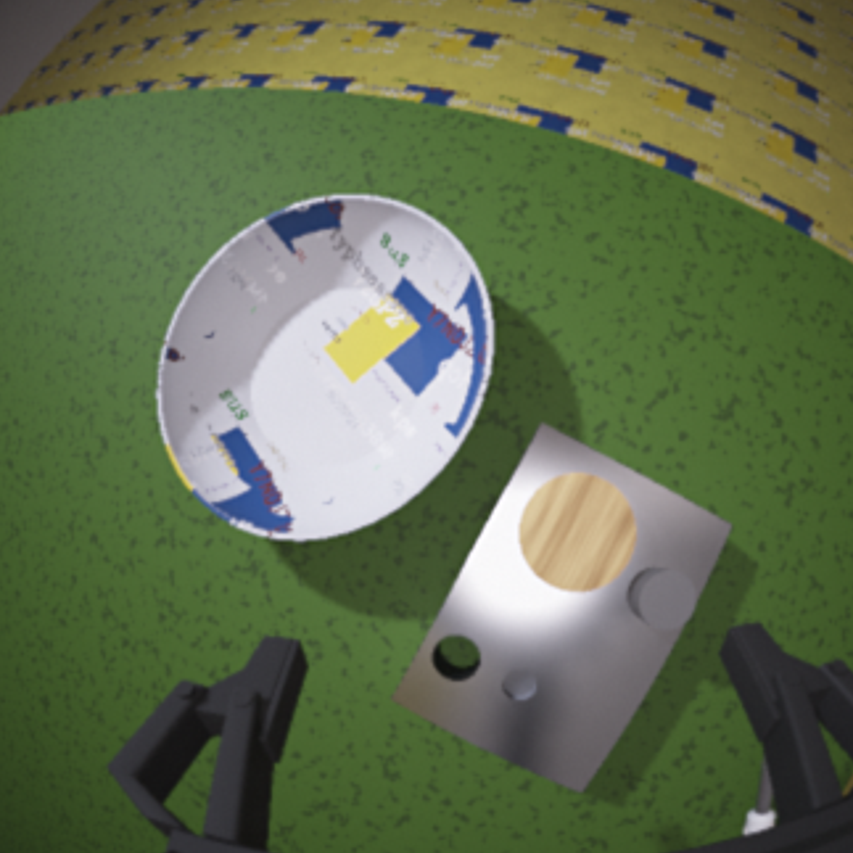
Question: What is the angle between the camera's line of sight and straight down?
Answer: About 16°

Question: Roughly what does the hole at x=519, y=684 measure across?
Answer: About 1.6 centimetres

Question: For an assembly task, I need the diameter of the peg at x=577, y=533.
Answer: About 5.2 centimetres

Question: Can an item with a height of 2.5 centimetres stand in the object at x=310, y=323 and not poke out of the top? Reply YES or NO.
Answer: YES

